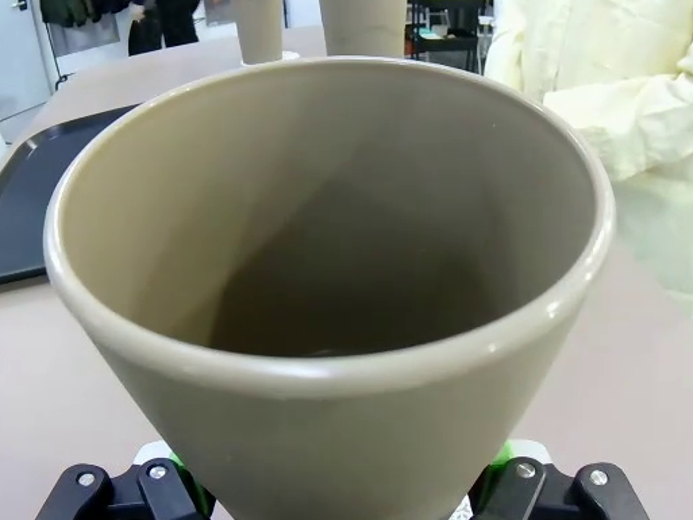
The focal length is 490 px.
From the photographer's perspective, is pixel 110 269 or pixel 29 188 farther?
pixel 29 188

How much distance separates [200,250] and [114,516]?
6.4cm

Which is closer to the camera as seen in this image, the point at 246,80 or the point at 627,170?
the point at 246,80

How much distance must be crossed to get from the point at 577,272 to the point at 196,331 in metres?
0.093

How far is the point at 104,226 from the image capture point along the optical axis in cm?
8.0

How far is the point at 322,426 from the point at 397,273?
79mm

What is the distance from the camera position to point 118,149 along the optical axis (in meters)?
0.082

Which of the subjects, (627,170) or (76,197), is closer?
(76,197)

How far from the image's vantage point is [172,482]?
0.293ft

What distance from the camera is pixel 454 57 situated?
2885mm

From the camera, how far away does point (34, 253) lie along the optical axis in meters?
0.347

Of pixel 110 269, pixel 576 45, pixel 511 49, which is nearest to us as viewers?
pixel 110 269

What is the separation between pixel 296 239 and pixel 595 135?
17.88 inches

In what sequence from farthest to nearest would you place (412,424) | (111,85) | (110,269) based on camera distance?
(111,85)
(110,269)
(412,424)

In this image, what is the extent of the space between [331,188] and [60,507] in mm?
94

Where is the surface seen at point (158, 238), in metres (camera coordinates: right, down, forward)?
(-0.040, -0.005, 0.098)

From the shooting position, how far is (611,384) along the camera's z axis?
238 millimetres

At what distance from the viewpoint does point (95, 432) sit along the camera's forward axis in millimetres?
223

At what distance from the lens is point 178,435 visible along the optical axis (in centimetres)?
6.3

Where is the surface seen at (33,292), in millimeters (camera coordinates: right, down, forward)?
(-232, 24, 310)

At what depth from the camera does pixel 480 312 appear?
0.113 m

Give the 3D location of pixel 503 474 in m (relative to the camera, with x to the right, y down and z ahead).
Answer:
(0.034, 0.046, 0.095)

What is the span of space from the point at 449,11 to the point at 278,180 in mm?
3101
